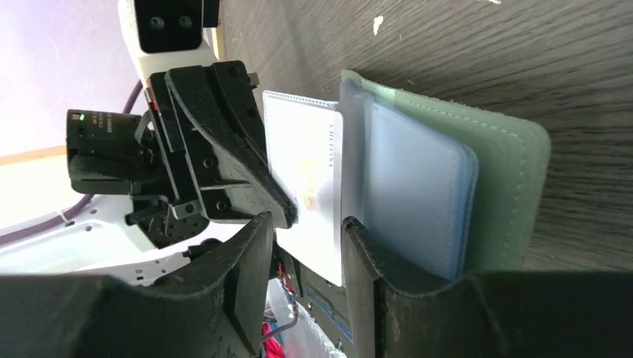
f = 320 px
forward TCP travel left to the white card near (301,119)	0.029 metres
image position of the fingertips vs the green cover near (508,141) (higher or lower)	Lower
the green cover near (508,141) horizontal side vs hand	Right
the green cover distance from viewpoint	0.080 metres
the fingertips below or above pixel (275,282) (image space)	Above
